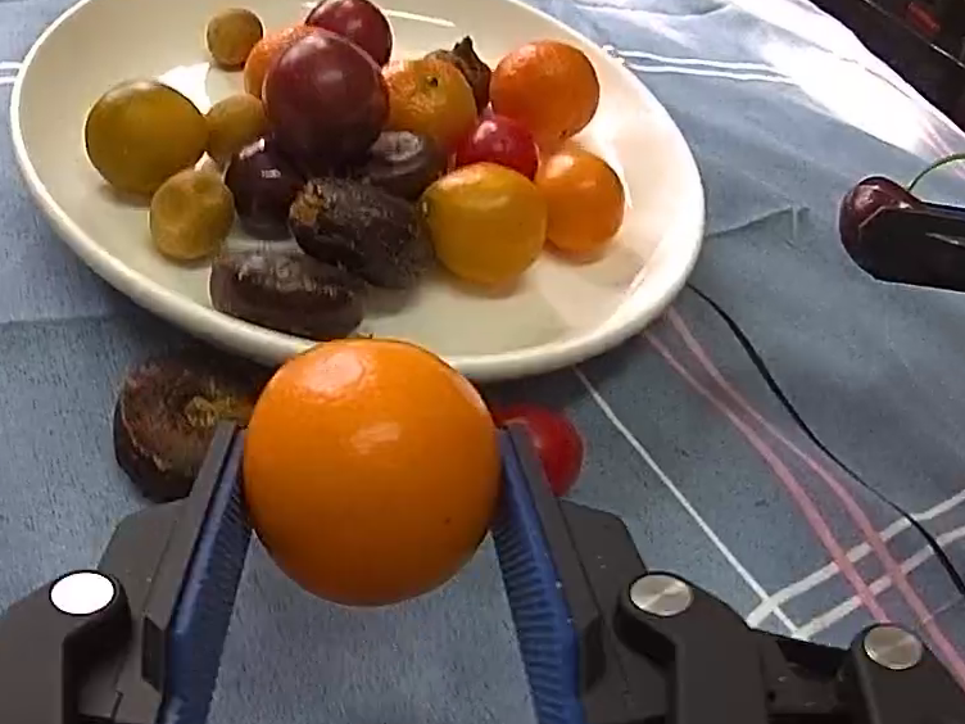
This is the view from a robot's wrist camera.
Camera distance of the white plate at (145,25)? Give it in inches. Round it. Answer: 13 in
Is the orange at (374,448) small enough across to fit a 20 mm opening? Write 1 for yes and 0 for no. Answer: 0
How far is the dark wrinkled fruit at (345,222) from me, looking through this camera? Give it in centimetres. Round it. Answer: 22 cm
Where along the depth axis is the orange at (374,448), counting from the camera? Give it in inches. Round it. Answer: 4 in
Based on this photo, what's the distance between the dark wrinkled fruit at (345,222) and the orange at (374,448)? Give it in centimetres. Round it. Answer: 13 cm
